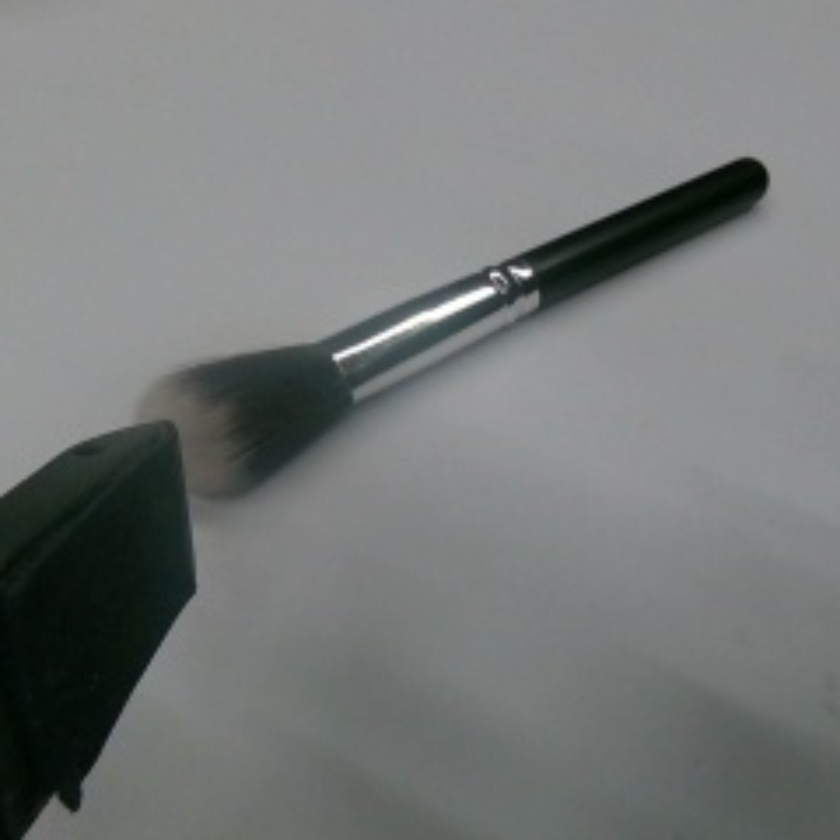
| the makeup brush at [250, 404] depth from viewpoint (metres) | 0.127 |
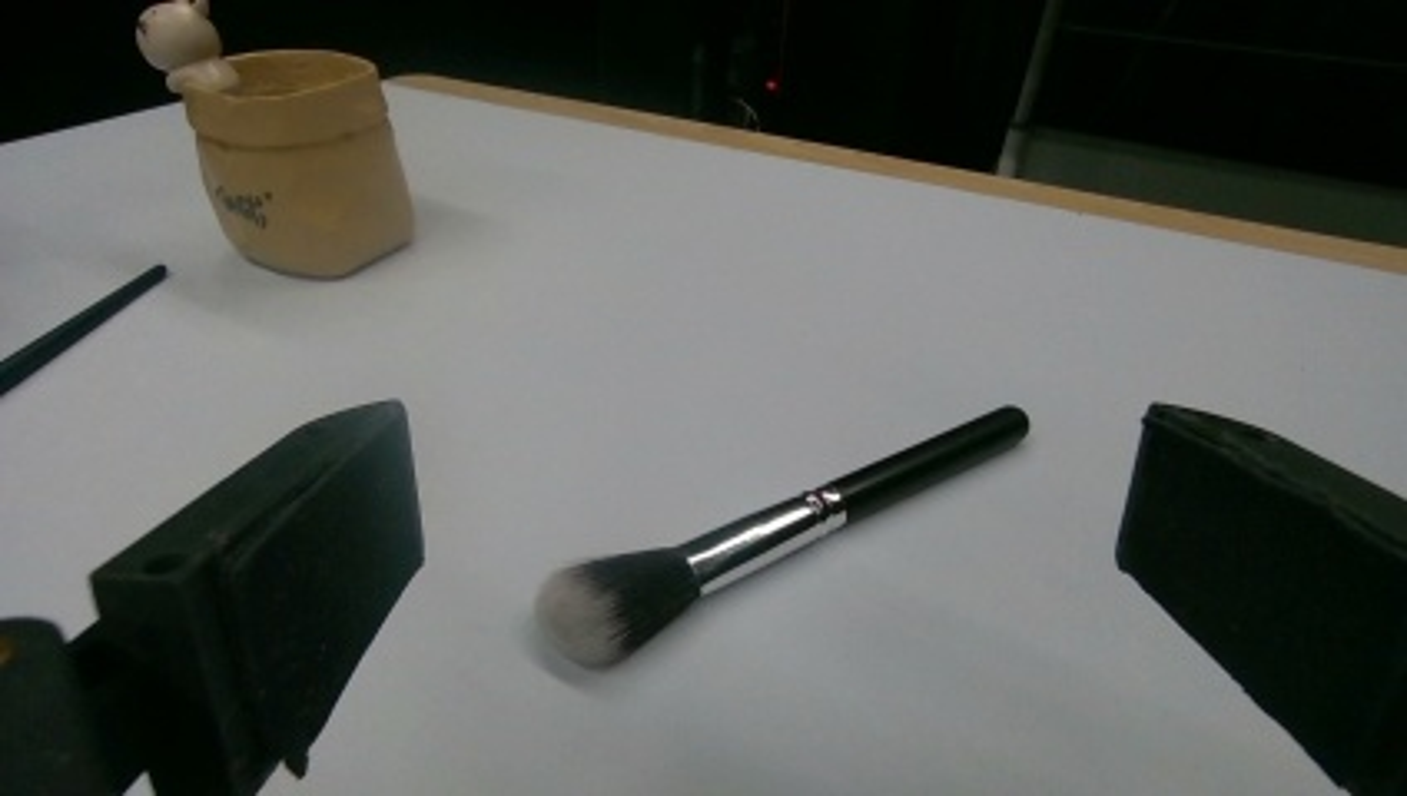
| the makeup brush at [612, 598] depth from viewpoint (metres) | 0.157 |
